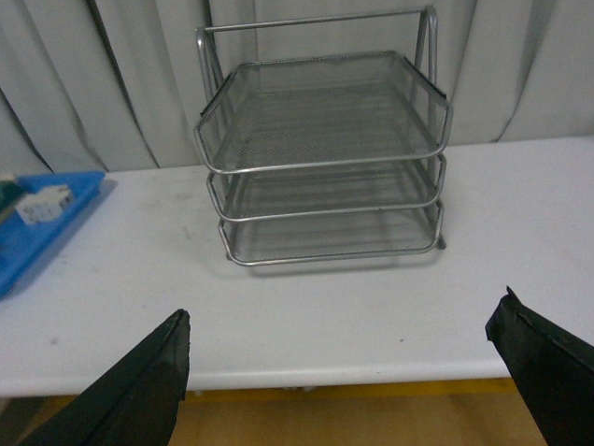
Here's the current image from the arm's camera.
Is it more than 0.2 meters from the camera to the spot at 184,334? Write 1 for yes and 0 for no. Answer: 0
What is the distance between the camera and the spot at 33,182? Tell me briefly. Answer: About 0.700 meters.
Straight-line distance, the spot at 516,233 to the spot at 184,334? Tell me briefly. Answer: Estimated: 0.500 meters.
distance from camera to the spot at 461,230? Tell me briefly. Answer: I'd say 0.493 meters.
